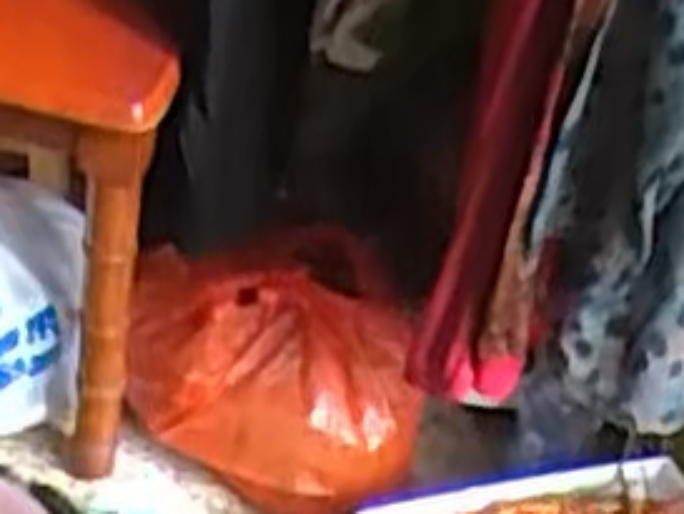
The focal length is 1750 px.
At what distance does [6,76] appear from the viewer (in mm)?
1226

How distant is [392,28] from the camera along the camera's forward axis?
1.427 m

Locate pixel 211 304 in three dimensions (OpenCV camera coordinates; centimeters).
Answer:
(-10.9, 4.0, 144.8)

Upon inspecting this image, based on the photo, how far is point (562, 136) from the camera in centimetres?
112.2

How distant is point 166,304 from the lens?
145.1cm

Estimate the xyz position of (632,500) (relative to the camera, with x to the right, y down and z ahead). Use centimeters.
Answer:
(23.1, 19.4, 139.3)

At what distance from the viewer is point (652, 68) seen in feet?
3.520

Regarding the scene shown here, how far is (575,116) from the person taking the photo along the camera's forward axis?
1.132 meters

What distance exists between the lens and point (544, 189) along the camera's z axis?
1.119 metres

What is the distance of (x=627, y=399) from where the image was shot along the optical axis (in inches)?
49.15

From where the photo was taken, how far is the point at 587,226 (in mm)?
1234

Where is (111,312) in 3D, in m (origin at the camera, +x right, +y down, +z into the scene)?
(-0.185, 0.044, 1.390)
